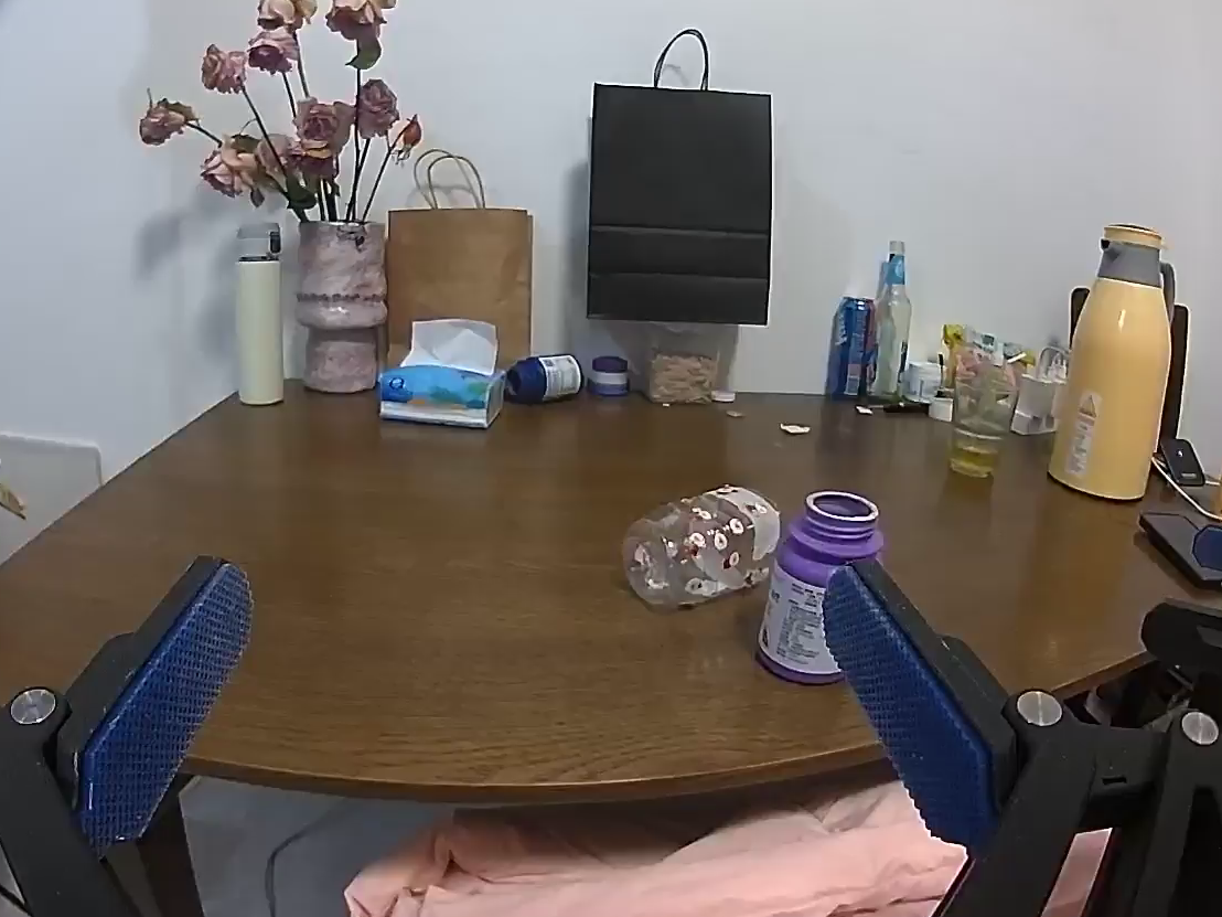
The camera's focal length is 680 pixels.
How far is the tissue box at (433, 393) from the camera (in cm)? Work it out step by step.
True size ≈ 15.1 cm
Edge pixels: (378, 388), (501, 401)
Size in the image = √((501 − 378)² + (401 − 388)²) = 124 px
Distance = focal length × true size ÷ size in the image = 680 × 15.1 ÷ 124 = 82.8 cm
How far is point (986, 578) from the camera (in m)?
0.439
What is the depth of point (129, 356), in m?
1.028
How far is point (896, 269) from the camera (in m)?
1.019
